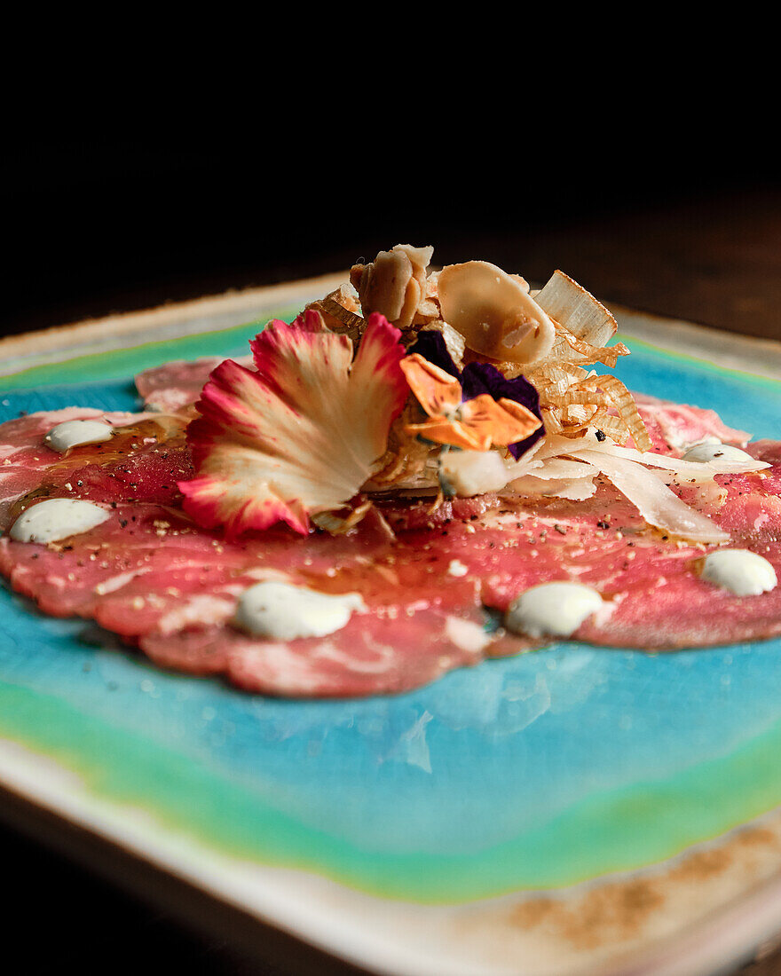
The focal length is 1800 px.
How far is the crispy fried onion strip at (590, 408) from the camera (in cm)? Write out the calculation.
Opposite edges: (528, 375), (650, 447)
Actual size ≈ 2.5 cm
Size in pixels = √((650 - 528)² + (447 - 375)²) = 142 px
Distance = focal length · actual size / size in pixels = 1800 · 2.5 / 142 = 31.7 cm
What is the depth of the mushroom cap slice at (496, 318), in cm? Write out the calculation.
Opposite edges: (438, 280), (552, 346)
Actual size ≈ 2.3 cm
Size in pixels = √((552 - 438)² + (346 - 280)²) = 132 px
Distance = focal length · actual size / size in pixels = 1800 · 2.3 / 132 = 31.4 cm
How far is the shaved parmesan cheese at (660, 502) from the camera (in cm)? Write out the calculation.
Opposite edges: (574, 452), (727, 539)
Actual size ≈ 3.0 cm
Size in pixels = √((727 - 574)² + (539 - 452)²) = 176 px
Distance = focal length · actual size / size in pixels = 1800 · 3.0 / 176 = 30.7 cm
